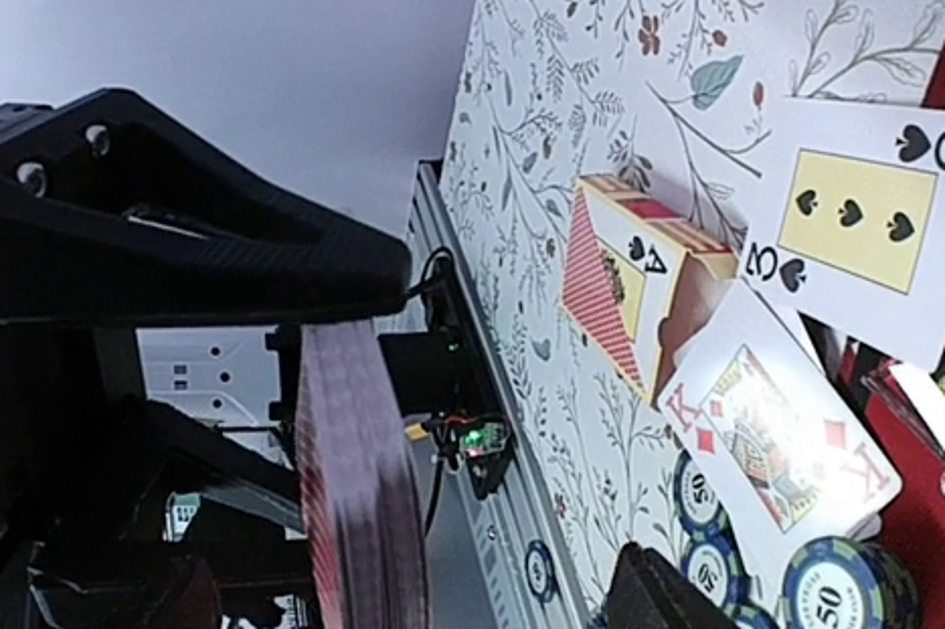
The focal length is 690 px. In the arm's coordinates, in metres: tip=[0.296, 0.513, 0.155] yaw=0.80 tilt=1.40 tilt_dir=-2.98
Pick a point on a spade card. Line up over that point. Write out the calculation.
Spade card: pixel (863, 231)
Going straight down, the gripper lands at: (409, 591)
Error right in the picture ≈ -0.026 m (measured parallel to the ground, though from here the point appears right of the landing spot)
Error up in the picture ≈ 0.063 m
Picture right, in the arm's axes = (cos(yaw), sin(yaw)) = (cos(0.80), sin(0.80)) = (0.697, 0.717)
Picture up, in the arm's axes = (-sin(yaw), cos(yaw)) = (-0.717, 0.697)
Move = error right × picture right + error up × picture up = -0.026 × (0.697, 0.717) + 0.063 × (-0.717, 0.697) = (-0.063, 0.025) m
Target = tip + move = (0.296, 0.513) + (-0.063, 0.025) = (0.233, 0.538) m
Length of the move = √((-0.063)² + 0.025²) = 0.068 m
Lined up before the move (within 0.02 m)? 0.068 ≥ 0.02, so no
